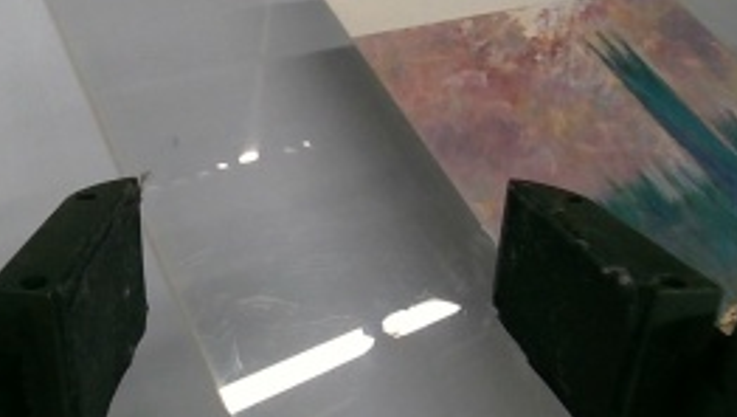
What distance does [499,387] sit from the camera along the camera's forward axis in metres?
0.17

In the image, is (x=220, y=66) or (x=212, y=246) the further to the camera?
(x=220, y=66)

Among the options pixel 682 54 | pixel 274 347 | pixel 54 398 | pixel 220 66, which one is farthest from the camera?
pixel 682 54

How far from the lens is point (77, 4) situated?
0.16 meters

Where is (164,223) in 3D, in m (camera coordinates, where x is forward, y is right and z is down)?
(0.144, -0.050, 0.004)

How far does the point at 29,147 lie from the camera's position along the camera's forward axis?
136 millimetres

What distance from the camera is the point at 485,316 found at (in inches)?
6.96

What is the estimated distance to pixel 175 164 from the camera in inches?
5.97

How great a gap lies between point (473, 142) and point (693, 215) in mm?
59

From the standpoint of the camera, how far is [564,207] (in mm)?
96

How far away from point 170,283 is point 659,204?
12.1 cm

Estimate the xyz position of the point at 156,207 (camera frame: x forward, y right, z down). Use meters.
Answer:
(0.145, -0.052, 0.000)

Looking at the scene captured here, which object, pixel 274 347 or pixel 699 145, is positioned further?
pixel 699 145

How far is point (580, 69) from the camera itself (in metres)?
0.18

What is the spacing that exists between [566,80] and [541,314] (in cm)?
10.0

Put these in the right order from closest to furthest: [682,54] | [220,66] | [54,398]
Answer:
[54,398]
[220,66]
[682,54]

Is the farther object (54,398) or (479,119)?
(479,119)

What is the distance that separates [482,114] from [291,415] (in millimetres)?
86

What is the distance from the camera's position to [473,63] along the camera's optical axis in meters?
0.17

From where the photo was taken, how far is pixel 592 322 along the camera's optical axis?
0.08 m

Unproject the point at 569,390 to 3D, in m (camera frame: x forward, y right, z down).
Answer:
(0.088, 0.027, 0.025)

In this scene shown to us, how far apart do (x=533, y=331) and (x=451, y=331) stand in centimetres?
7.5

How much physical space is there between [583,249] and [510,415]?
0.10 m
